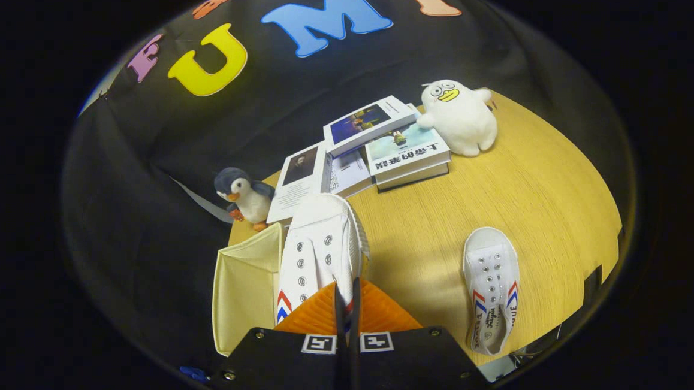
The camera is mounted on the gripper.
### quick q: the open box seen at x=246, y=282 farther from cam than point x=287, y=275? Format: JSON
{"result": true}

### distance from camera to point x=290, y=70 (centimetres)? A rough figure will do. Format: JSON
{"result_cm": 53}

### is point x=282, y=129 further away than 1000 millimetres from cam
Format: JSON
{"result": false}

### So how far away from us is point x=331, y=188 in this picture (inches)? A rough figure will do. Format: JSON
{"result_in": 19}

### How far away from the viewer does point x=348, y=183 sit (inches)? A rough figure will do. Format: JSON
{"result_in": 18}

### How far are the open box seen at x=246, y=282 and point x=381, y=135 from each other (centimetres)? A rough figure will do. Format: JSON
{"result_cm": 50}

